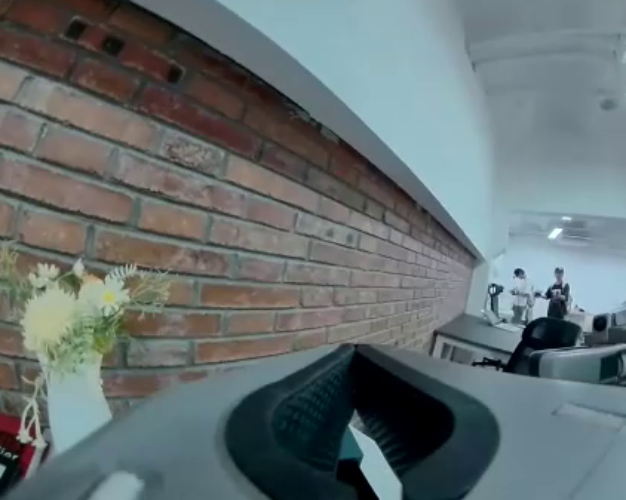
The distance between the lens and the surface at (168, 380) is 36 cm.
For the surface at (399, 336) versus the surface at (490, 334), the deeper object is the surface at (490, 334).
In the depth comparison of the surface at (211, 238) and the surface at (258, 358), the closer one is the surface at (211, 238).
Out of the surface at (168, 155) and the surface at (533, 242), the one further from the camera is the surface at (533, 242).
